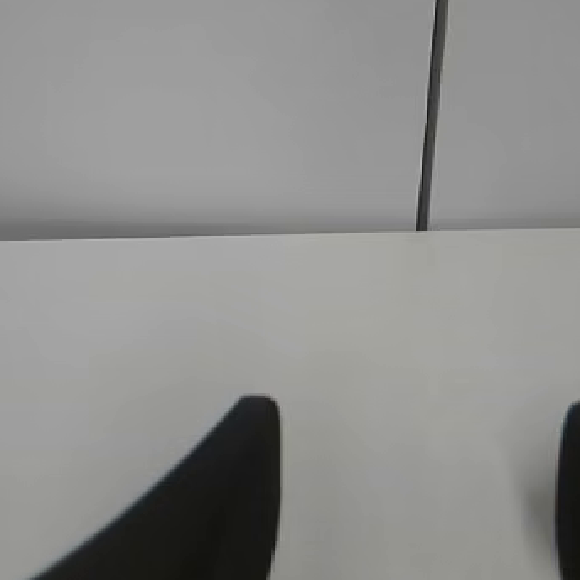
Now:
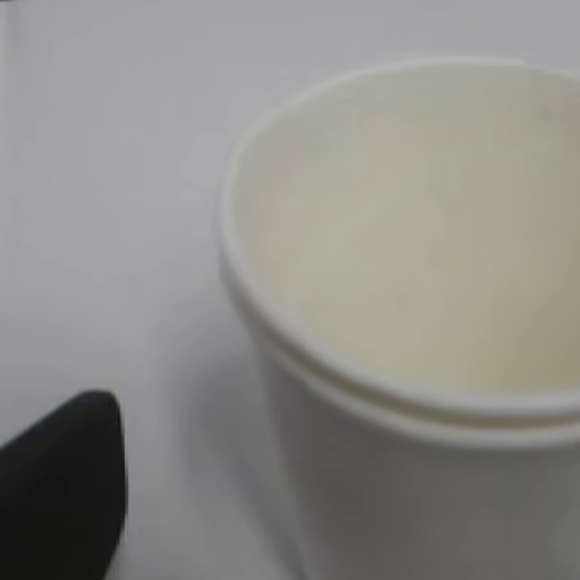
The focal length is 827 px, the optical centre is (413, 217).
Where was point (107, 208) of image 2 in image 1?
[485, 393]
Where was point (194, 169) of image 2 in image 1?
[526, 376]
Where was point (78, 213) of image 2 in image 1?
[472, 393]
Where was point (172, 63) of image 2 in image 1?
[513, 296]
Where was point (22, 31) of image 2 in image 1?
[434, 259]
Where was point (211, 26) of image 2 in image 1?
[534, 269]
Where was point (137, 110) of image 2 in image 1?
[496, 329]
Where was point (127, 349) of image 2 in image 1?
[499, 477]
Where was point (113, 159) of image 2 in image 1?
[486, 361]
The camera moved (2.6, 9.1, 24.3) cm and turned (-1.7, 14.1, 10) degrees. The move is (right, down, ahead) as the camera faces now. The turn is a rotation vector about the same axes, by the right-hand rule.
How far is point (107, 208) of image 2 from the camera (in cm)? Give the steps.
Same point in image 1: (485, 393)
Lens distortion: small
Corrected for the turn = (485, 393) rotated by (1.7, -14.1, -10) degrees = (309, 371)
Disparity in x = 309 - 107 = 202 px
Pixels from centre = 309 - 413 = -104 px
Depth = (focal length · move right - pixels from centre · move ahead) / disparity = (827 · 2.6 - (-104) · 24.3) / 202 = (2150.2 - (-2527.2)) / 202 = 4677.4 / 202 = 23.2 cm
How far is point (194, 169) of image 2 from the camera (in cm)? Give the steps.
Same point in image 1: (526, 376)
Lens distortion: small
Corrected for the turn = (526, 376) rotated by (1.7, -14.1, -10) degrees = (346, 346)
Disparity in y = 346 - 169 = 177 px
Pixels from centre = 346 - 217 = 129 px
Depth = (focal length · move down - pixels from centre · move ahead) / disparity = (827 · 9.1 - 129 · 24.3) / 177 = (7525.7 - 3134.7) / 177 = 4391 / 177 = 24.8 cm
